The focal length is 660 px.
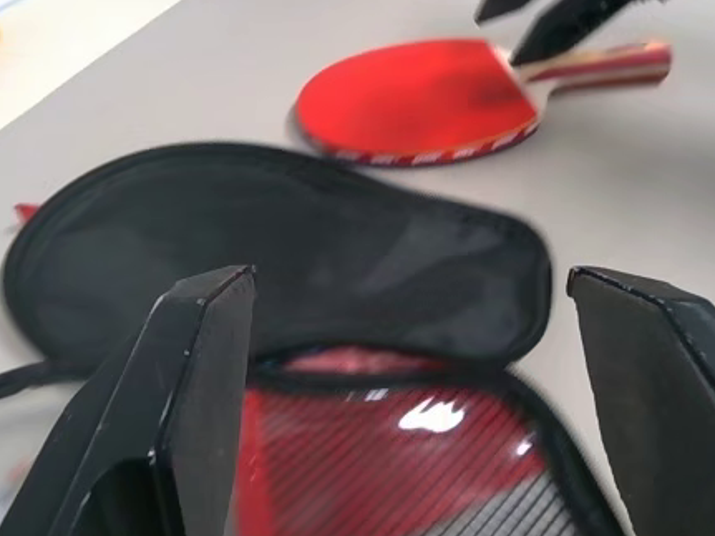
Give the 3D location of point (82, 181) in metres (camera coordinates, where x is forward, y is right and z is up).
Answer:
(0.381, -0.162, 0.051)

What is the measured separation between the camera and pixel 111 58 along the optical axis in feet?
1.766

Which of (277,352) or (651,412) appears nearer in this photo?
(651,412)

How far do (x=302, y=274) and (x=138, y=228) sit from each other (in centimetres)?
9.9

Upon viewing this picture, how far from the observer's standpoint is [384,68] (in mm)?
458

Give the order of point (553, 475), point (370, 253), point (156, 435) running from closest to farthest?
point (156, 435) → point (553, 475) → point (370, 253)

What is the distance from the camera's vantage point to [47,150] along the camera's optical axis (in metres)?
0.428

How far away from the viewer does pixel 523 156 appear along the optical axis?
0.375m

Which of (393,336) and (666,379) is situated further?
(393,336)

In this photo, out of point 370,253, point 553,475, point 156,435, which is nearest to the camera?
point 156,435

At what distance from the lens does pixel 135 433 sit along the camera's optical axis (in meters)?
0.062

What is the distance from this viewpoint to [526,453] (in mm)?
240

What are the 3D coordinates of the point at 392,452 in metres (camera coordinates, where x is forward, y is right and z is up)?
(0.237, 0.012, -0.066)

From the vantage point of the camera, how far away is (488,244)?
0.316 meters

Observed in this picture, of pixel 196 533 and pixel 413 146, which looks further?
pixel 413 146

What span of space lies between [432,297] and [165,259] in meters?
0.135

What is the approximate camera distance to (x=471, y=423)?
0.247 m

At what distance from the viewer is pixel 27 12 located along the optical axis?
66.5 cm

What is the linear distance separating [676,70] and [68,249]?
39.9cm

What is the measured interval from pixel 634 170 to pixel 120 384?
0.343 meters

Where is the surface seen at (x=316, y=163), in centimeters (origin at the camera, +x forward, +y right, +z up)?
(38.3, -2.5, 6.1)

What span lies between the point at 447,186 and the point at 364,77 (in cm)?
13.5

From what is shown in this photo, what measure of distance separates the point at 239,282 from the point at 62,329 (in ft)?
0.778
